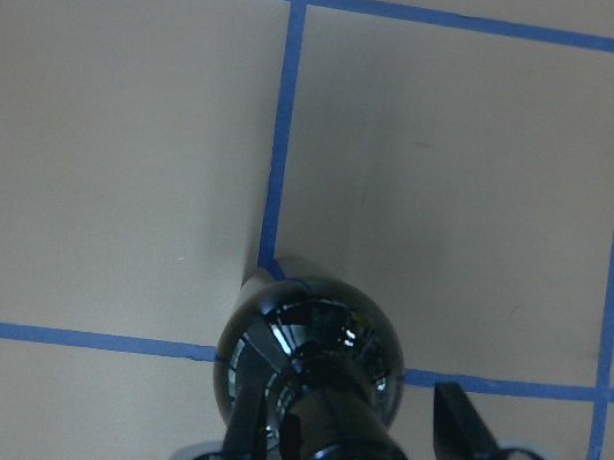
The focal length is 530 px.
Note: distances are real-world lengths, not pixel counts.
The estimated distance from the point at column 292, row 301 to the point at column 521, row 262 is 22.8 centimeters.
From the lens, the point at column 42, row 122 is about 33.5 centimeters away.
Comparing the point at column 305, row 5 and the point at column 292, row 301, the more distant object is the point at column 305, row 5.
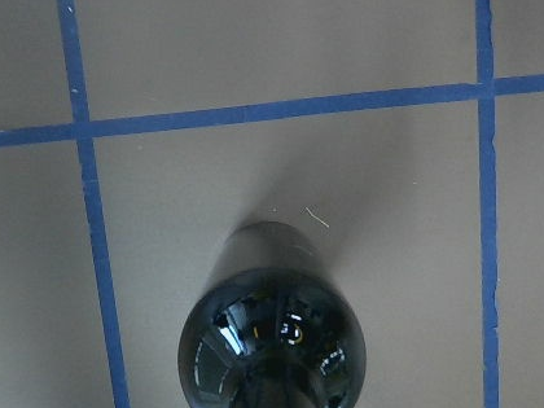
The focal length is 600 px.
The estimated distance from the point at column 293, row 7 to the point at column 229, row 31 is 3.9 centimeters.
From the lens, the point at column 393, row 128 is about 36.3 centimeters away.
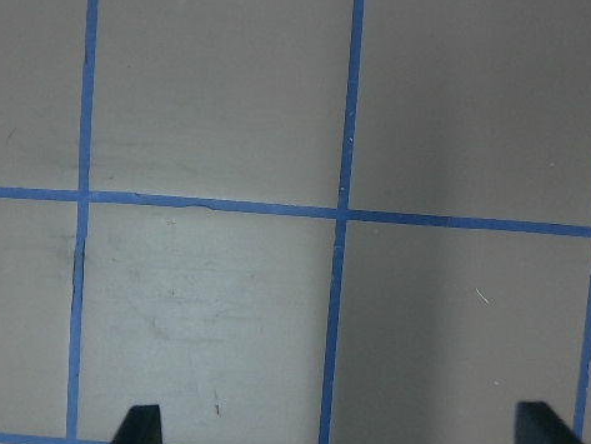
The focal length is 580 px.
The estimated distance from the point at column 349, row 227 to the point at column 426, row 309 is 10.7 centimeters.
From the lens, the point at column 575, row 270 is about 54.3 centimeters away.
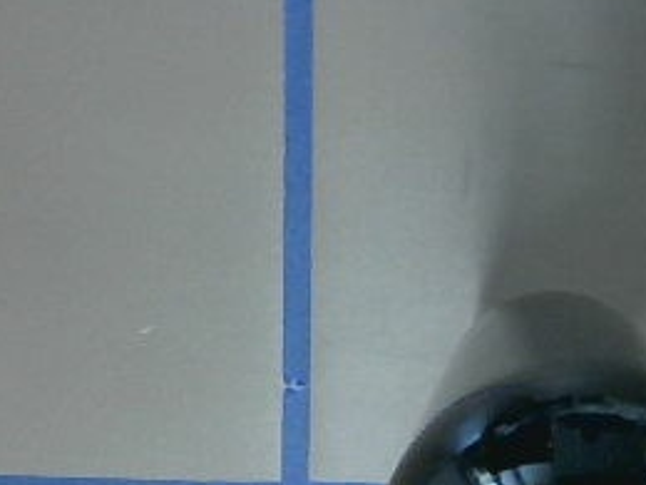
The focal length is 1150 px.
The estimated distance from the point at column 314, row 157 to the point at column 301, row 8 is 5.2 centimeters.
From the lens, the point at column 383, row 108 is about 40.5 centimeters away.
